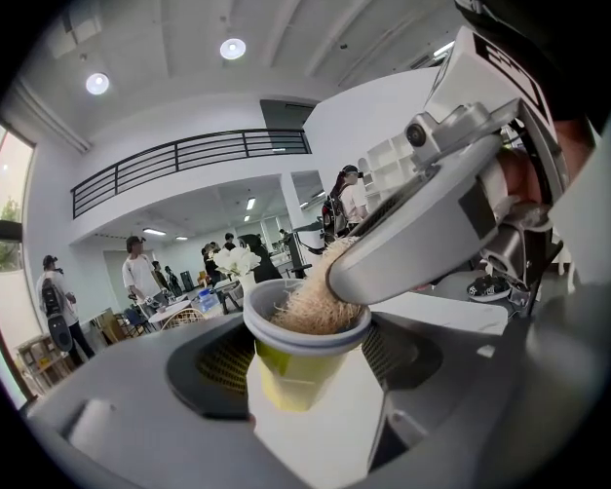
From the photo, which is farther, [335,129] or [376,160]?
[335,129]

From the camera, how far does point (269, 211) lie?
5.290m

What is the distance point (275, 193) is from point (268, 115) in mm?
2714

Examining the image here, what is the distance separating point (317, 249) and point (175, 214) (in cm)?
402.7

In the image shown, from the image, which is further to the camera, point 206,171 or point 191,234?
point 191,234

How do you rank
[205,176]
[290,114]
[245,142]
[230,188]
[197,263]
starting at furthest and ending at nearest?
[197,263] → [290,114] → [230,188] → [245,142] → [205,176]

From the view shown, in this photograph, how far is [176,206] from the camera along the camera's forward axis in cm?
287.7

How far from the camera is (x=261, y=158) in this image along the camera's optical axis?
9.217 ft

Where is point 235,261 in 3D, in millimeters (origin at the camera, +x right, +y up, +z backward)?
(-216, -53, -428)

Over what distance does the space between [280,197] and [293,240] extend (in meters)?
3.268

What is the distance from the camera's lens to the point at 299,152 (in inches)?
134.06

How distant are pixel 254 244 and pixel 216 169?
219.2 centimetres

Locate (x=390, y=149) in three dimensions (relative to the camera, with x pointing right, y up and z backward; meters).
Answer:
(1.230, 1.379, -1.730)

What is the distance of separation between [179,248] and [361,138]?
6746mm

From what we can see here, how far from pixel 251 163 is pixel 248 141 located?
0.710 meters

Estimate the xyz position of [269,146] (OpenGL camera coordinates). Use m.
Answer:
(-0.866, 2.344, -3.074)

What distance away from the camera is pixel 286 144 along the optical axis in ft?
10.664

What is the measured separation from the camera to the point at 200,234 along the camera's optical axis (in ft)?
16.793

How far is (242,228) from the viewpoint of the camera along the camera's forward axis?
18.475 ft

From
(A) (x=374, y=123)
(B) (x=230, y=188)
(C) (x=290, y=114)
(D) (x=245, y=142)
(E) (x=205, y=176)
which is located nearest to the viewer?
(A) (x=374, y=123)

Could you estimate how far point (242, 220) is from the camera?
218.49 inches

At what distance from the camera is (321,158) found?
3.112m

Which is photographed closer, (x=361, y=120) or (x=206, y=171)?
(x=361, y=120)
